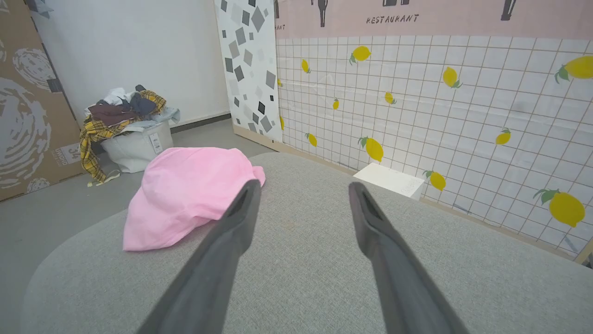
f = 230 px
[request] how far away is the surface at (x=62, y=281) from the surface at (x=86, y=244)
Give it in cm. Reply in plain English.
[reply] Approximately 6.6 cm.
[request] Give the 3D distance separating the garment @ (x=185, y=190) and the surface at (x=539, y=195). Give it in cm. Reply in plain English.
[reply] It comes to 90.3 cm.
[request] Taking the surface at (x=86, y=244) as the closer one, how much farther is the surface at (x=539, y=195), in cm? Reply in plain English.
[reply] The surface at (x=539, y=195) is farther by 28.8 cm.
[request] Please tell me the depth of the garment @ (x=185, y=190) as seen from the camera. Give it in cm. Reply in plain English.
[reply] I'd say 34.0 cm.
